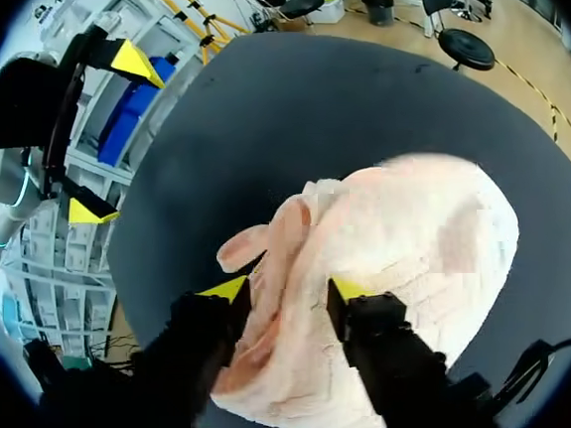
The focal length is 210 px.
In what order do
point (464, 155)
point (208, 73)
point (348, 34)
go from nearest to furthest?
point (464, 155) < point (208, 73) < point (348, 34)

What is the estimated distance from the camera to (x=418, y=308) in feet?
0.420

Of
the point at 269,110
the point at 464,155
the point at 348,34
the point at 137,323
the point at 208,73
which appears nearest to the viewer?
the point at 464,155

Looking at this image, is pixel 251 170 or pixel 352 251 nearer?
pixel 352 251

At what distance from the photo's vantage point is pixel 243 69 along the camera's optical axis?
30.3 centimetres

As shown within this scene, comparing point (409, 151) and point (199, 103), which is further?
point (199, 103)

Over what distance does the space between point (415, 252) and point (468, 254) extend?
5.1 cm

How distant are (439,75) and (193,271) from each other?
1.301 ft

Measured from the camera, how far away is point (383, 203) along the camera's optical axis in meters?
0.147

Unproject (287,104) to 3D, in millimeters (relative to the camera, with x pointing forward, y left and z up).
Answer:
(237, -2, 137)

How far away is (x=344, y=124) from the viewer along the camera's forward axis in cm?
19.9

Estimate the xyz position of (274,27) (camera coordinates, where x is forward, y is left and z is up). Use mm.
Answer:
(1428, 122, 1807)

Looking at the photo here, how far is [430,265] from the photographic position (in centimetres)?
13.4

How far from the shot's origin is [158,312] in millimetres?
278

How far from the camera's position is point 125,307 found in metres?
0.345

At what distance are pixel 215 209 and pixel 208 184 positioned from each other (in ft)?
0.138

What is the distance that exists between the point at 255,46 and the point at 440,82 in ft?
1.104

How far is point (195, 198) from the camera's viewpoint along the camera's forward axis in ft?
0.906

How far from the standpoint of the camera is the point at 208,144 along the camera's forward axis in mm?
290

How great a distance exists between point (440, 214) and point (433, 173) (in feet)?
0.114

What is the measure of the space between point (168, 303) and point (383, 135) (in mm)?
362

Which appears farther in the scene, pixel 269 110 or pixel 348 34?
pixel 348 34

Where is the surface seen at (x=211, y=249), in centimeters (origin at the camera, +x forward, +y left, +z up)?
(24.3, 9.1, -4.4)
